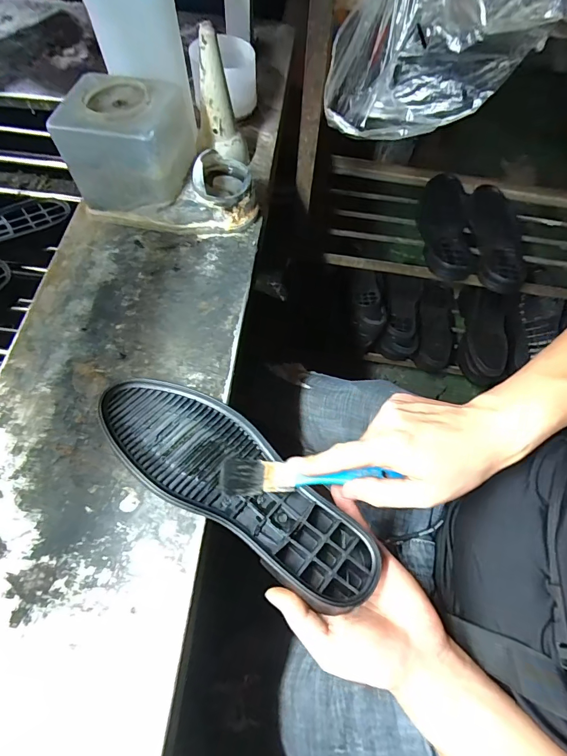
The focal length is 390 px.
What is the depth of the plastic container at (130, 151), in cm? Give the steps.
Endpoints: (49, 134), (196, 134)
Physical size ≈ 16.9 cm
Apparent size = 196 − 49 = 147 px
Depth = focal length × physical size / apparent size = 390 × 16.9 / 147 = 44.8 cm
